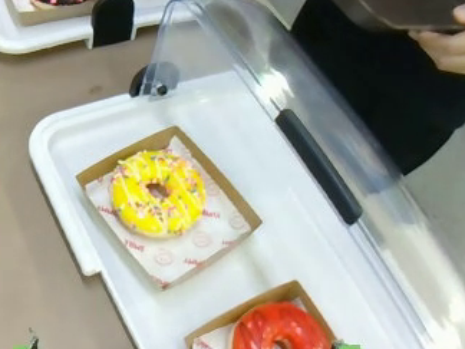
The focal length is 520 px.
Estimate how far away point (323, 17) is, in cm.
75.1
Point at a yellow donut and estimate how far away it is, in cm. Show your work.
Position in the image: (155, 187)
Edge pixels: (111, 194), (204, 194)
Span in the image = 204 − 111 = 93 px
Physical span ≈ 9.4 cm
Distance from the camera = focal length × physical span ÷ span in the image = 520 × 9.4 ÷ 93 = 52.6 cm
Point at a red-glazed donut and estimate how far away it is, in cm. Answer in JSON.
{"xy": [270, 329], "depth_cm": 44.8}
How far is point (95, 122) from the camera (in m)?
0.543
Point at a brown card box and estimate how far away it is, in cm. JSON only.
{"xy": [286, 293], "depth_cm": 48.6}
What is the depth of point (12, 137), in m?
0.539
